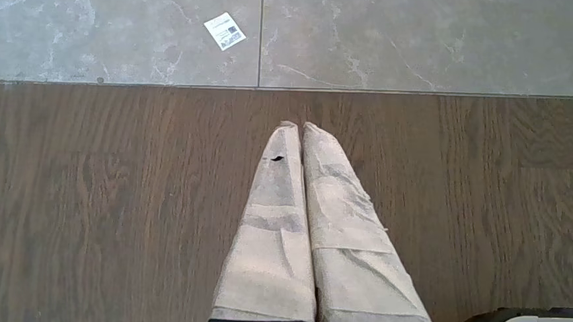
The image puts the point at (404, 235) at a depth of 70.9 cm.
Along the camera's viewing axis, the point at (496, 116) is 78.6 cm out.
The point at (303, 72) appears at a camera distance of 80.1 cm.
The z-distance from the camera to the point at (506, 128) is 78.0 cm.
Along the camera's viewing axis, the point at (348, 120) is 77.2 cm out.
